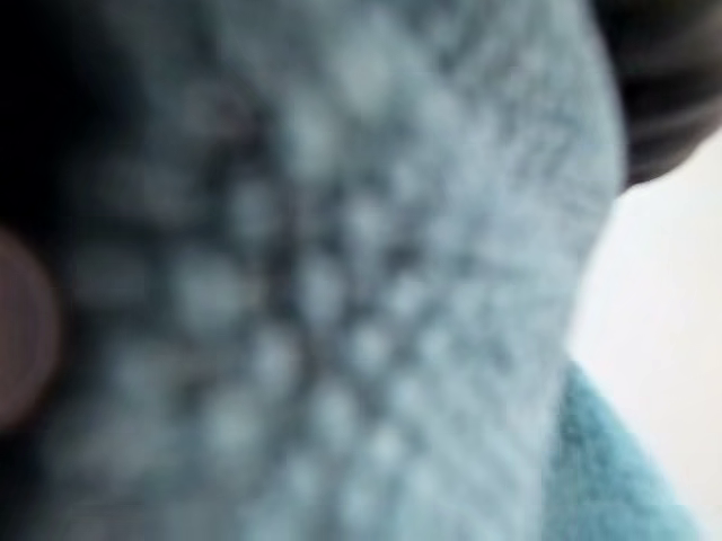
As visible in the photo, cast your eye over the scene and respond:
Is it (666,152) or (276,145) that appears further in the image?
(666,152)

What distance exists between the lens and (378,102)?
0.034 meters

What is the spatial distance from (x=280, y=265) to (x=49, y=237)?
0.016 meters

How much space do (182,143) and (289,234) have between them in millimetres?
11

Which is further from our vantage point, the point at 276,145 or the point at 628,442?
the point at 628,442

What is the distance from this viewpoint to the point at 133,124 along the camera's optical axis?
2.7 centimetres

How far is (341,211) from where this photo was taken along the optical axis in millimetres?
33

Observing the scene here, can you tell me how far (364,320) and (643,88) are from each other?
3.34 inches

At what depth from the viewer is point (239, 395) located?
28 millimetres

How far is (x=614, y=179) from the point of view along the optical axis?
0.070 m

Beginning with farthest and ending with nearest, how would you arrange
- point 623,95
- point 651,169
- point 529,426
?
point 651,169
point 623,95
point 529,426

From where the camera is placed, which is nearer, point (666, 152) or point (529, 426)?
point (529, 426)

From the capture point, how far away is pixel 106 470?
0.023 m

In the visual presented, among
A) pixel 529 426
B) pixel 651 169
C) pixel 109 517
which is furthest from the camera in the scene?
pixel 651 169

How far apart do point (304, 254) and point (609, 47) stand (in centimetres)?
6.2

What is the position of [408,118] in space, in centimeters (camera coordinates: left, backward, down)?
(-0.4, -3.5, -1.7)

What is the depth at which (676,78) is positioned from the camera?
2.70 inches

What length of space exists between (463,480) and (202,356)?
3.1cm

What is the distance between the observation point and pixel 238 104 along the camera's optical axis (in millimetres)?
29

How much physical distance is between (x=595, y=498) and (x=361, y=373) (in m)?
0.040

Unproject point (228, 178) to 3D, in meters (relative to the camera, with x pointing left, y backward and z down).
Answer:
(0.012, -0.030, -0.009)

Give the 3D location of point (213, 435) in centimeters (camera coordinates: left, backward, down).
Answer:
(1.2, -2.7, 1.2)

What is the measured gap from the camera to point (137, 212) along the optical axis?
2.7cm
